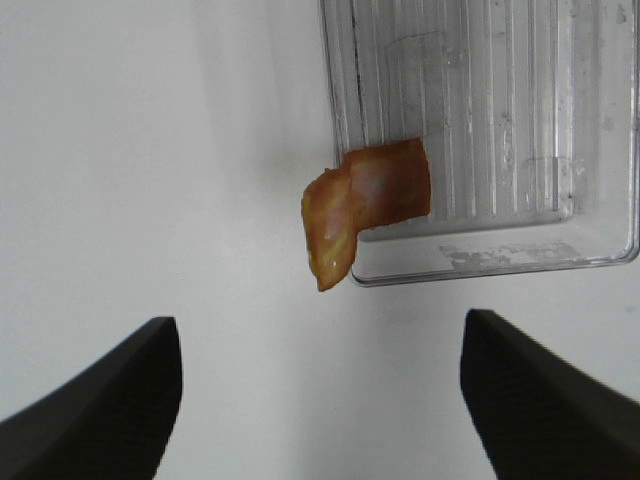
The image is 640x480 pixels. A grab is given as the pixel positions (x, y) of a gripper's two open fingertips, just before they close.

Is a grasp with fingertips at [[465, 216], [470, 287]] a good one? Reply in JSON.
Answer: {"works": true}

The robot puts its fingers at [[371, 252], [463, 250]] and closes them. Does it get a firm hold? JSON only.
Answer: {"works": false, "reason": "misses"}

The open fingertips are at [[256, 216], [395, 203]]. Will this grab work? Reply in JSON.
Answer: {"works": true}

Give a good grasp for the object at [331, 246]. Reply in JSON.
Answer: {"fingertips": [[280, 223], [372, 216]]}

